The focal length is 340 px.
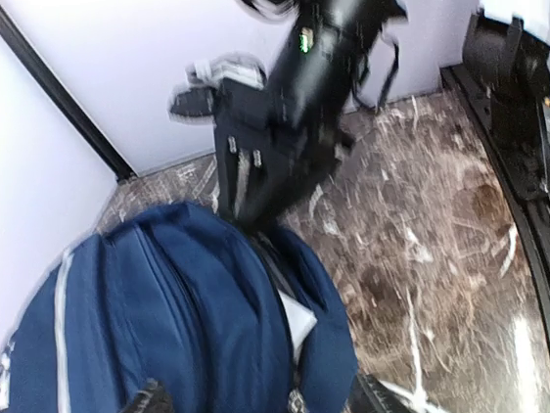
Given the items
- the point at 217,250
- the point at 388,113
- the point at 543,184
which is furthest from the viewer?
the point at 388,113

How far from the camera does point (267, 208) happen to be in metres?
0.22

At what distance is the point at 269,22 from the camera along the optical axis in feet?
1.61

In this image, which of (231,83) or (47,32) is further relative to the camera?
(47,32)

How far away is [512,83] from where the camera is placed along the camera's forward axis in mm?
237

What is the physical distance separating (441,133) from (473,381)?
30.2cm

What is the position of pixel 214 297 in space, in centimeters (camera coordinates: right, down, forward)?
(-3.4, 5.2, 18.6)

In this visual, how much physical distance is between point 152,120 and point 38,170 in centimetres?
26.6

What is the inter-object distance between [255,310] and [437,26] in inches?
20.39

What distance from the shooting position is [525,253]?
0.817 feet

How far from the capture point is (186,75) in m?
0.58

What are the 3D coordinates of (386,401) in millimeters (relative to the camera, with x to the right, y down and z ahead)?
(30, 50, 74)

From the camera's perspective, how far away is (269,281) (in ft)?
0.62

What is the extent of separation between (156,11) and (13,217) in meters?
0.46

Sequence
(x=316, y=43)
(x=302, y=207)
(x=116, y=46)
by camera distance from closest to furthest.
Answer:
(x=316, y=43)
(x=302, y=207)
(x=116, y=46)

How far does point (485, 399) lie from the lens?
190mm

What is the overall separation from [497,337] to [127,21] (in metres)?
0.69

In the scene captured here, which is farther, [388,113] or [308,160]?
[388,113]

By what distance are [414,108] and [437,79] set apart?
126 millimetres

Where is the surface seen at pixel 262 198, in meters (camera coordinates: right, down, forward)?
(-0.008, -0.005, 0.207)

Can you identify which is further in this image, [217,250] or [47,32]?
[47,32]

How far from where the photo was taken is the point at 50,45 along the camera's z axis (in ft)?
1.77

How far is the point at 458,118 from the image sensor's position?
39.7 cm
